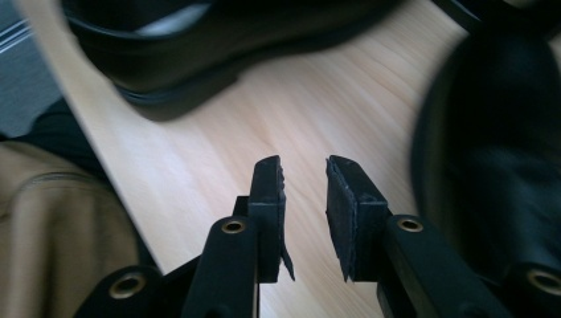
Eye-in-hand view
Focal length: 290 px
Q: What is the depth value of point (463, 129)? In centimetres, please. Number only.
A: 16.7
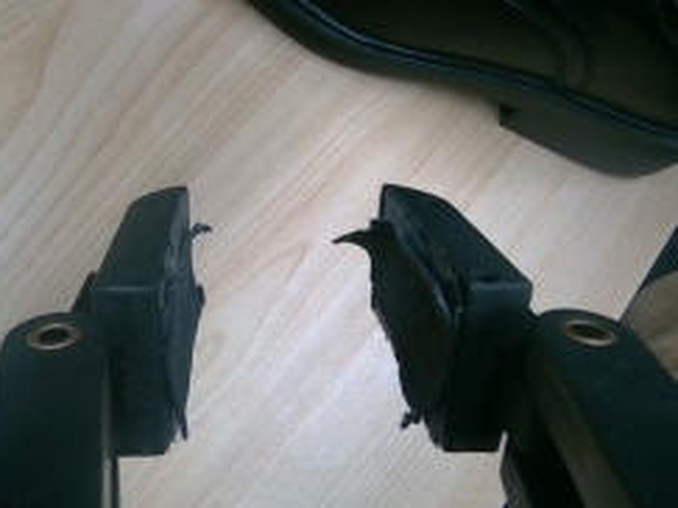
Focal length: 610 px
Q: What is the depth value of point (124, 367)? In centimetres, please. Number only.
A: 8.0
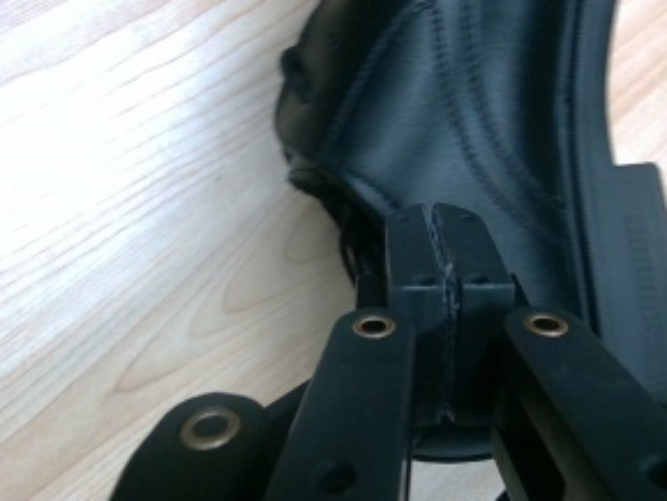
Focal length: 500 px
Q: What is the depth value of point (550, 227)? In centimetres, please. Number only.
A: 12.5
